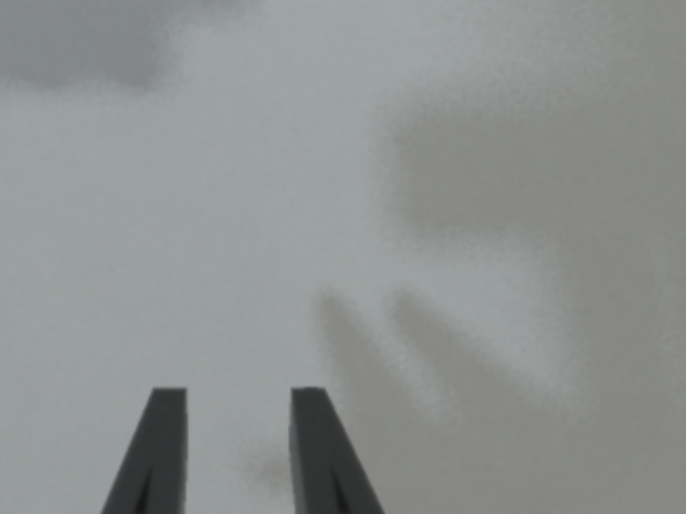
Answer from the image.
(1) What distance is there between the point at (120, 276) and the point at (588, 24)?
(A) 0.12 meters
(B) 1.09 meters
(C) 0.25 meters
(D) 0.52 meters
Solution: (A)
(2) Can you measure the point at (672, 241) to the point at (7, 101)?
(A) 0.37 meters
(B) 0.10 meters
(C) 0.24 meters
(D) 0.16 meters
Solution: (D)
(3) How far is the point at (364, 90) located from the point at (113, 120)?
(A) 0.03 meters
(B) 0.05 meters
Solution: (B)
